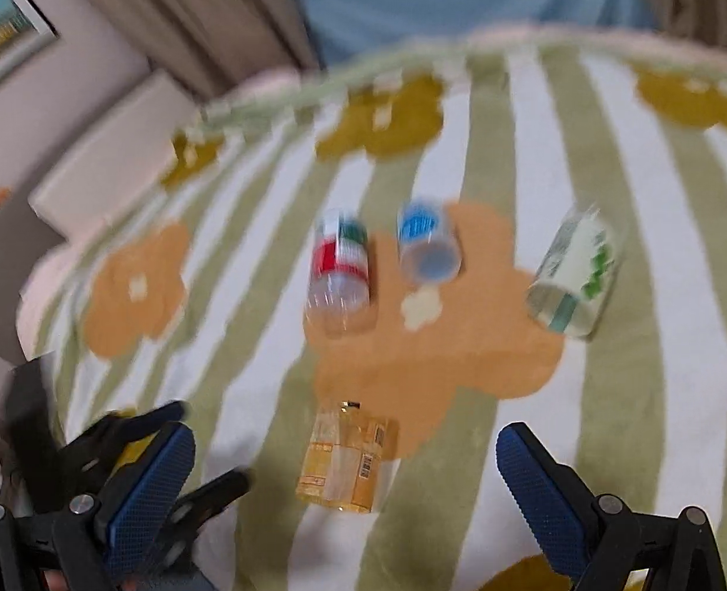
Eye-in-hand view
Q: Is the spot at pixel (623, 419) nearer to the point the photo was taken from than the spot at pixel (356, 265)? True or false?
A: true
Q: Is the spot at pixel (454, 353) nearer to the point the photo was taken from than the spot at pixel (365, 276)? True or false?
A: true
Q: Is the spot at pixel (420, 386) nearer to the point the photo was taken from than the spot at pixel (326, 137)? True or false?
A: true
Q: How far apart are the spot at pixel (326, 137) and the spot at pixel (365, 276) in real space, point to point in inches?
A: roughly 15.6 inches
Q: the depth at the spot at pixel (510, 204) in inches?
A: roughly 14.7 inches
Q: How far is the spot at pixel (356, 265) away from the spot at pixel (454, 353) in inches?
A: roughly 5.0 inches
